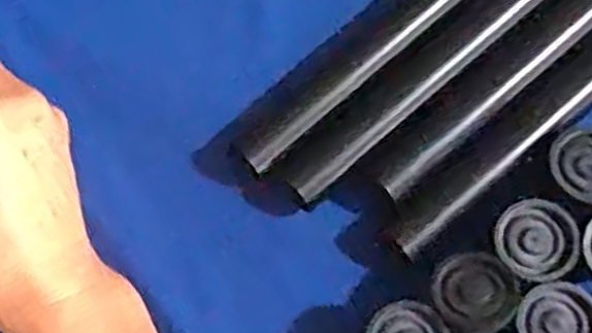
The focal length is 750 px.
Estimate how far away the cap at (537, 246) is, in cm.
33.2
